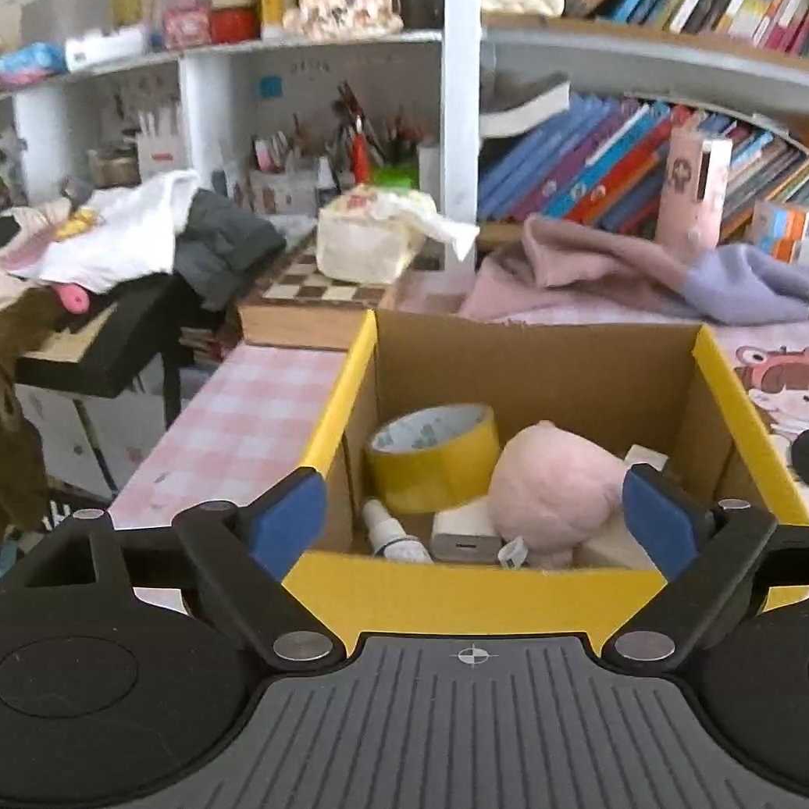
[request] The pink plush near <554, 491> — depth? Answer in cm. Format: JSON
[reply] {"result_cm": 30.6}
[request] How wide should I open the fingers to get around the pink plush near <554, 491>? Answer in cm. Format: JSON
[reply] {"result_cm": 7.2}
